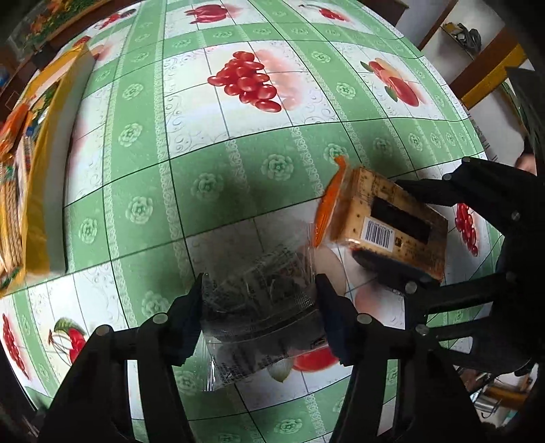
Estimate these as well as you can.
The depth of the surface at [351, 124] exceeds that of the surface at [235, 255] by 0.026 metres.
Looking through the camera, the surface at [190, 279] is about 0.117 metres away.
The surface at [161, 174] and the surface at [201, 249] sit about 0.058 metres from each other.
The distance from the camera to the surface at [102, 165] is 0.125 metres.
From where the picture was taken, the surface at [192, 102] is about 0.139 metres away.
In this image, the depth of the surface at [201, 249] is roughly 0.121 metres.
The surface at [235, 255] lies at a distance from the surface at [192, 102] of about 0.122 metres.
